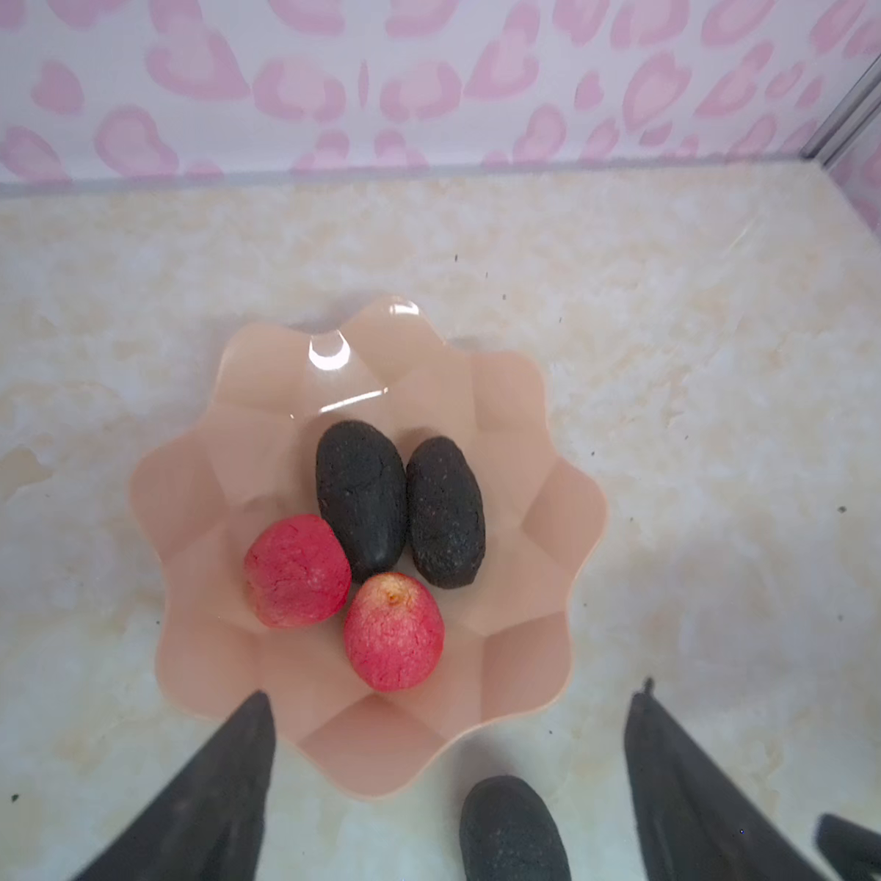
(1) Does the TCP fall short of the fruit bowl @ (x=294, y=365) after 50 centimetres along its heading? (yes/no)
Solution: no
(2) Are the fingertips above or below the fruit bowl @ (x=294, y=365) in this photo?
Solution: below
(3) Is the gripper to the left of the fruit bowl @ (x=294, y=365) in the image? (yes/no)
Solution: no
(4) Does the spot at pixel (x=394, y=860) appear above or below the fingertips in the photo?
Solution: below
